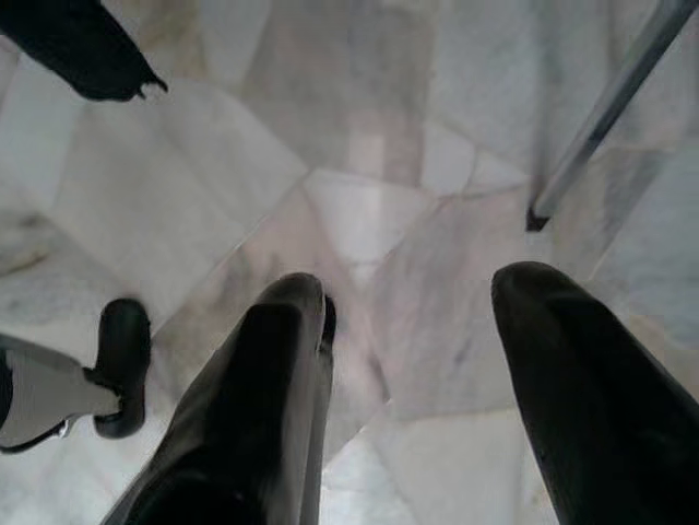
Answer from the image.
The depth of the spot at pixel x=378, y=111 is 0.62 metres.
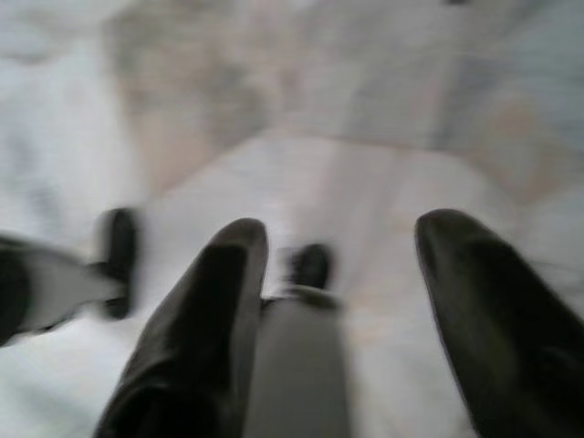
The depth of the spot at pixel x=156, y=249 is 0.63 metres.
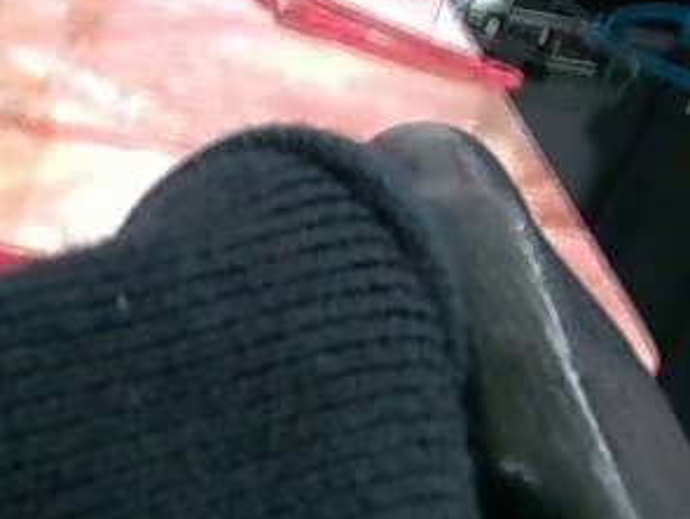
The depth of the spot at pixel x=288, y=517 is 0.06 metres.
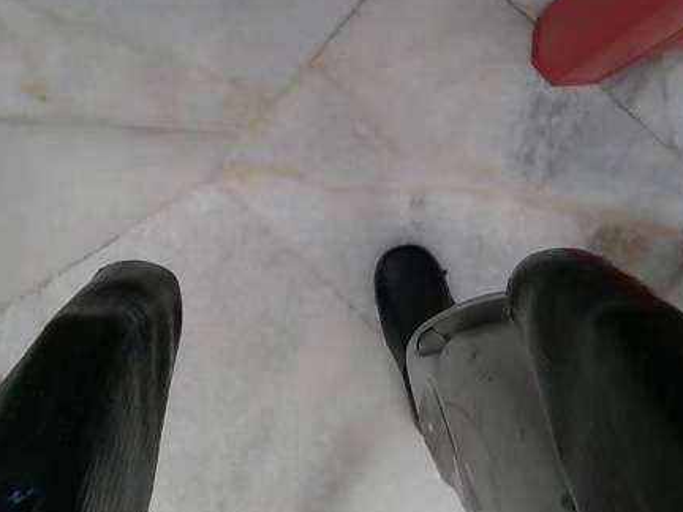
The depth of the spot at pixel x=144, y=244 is 0.64 metres.
